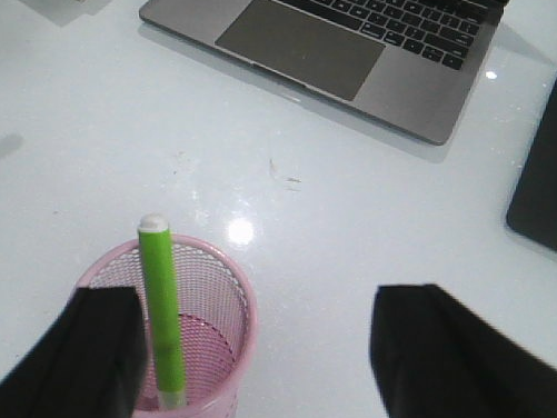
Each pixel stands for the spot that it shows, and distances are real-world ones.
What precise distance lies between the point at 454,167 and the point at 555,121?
11.2 centimetres

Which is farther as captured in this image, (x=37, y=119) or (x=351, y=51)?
(x=351, y=51)

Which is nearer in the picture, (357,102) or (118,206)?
(118,206)

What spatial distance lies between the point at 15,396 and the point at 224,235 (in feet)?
1.032

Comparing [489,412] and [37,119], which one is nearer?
[489,412]

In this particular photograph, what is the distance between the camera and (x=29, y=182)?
0.399 metres

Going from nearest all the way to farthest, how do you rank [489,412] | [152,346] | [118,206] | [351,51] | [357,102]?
[489,412]
[152,346]
[118,206]
[357,102]
[351,51]

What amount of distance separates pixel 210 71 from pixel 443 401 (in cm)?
43.2

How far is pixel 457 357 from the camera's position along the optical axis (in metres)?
0.094

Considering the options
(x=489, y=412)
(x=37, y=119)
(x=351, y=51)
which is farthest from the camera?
(x=351, y=51)

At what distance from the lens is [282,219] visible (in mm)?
407

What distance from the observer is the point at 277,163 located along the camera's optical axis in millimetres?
435

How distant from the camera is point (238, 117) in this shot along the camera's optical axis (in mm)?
457

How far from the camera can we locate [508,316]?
1.269ft

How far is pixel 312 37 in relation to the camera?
0.505 m

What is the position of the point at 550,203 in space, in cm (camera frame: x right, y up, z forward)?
(20.9, 0.4, 43.9)

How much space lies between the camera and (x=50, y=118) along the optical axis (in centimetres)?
43.3

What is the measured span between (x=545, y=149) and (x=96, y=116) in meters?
0.373

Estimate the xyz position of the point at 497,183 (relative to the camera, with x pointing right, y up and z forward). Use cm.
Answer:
(17.3, 2.0, 44.8)

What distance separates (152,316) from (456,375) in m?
0.203

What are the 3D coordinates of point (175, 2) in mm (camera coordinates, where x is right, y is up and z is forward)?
(-99, 198, 513)

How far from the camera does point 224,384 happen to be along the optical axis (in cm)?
23.9

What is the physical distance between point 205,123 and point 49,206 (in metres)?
0.139
